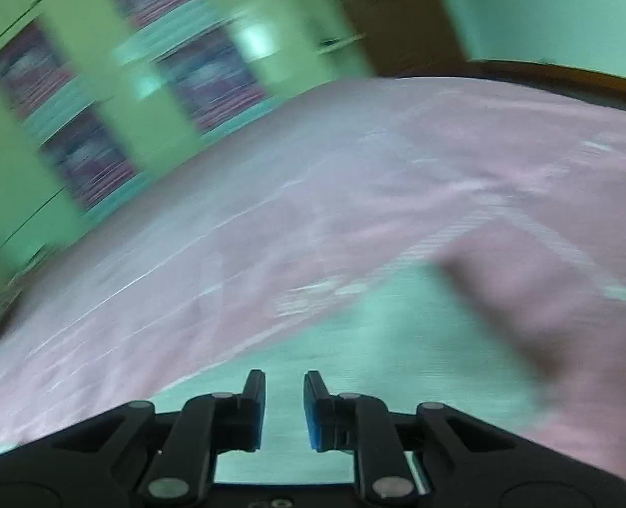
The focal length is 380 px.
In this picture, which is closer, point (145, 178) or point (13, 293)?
point (13, 293)

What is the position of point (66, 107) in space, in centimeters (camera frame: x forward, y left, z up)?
(149.4, 118.0, 75.7)

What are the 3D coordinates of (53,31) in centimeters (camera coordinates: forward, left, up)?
(130.2, 121.1, 113.0)

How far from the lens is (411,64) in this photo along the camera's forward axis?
87.83 inches

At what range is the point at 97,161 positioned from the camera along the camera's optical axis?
165.9cm

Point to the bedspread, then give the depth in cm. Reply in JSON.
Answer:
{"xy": [293, 197], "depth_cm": 50.2}

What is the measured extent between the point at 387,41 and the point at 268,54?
36.46 inches

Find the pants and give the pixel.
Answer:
(394,341)

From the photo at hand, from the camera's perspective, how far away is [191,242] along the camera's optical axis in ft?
1.869

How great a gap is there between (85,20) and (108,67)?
11.68 inches

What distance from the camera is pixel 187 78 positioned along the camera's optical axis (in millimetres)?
1622

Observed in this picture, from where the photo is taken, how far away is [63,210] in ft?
5.571

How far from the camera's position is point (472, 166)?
0.374m

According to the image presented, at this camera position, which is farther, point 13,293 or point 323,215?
point 13,293

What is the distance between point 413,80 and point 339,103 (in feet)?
0.593

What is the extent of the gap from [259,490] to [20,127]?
7.012 ft

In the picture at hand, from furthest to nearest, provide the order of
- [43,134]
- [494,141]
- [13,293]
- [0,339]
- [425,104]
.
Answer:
1. [43,134]
2. [13,293]
3. [0,339]
4. [425,104]
5. [494,141]

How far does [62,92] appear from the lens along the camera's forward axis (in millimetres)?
1457

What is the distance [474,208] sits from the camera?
0.314 meters
